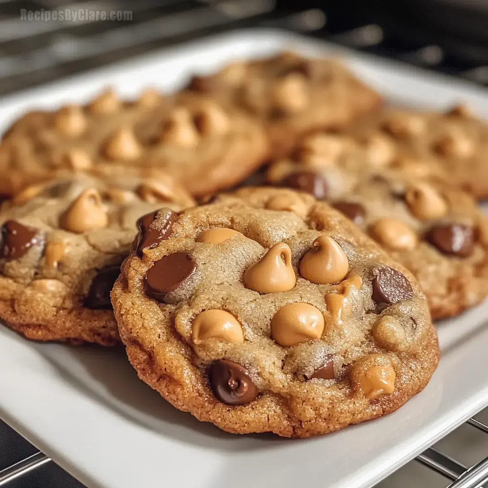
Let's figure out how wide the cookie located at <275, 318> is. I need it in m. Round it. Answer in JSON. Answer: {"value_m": 0.07}
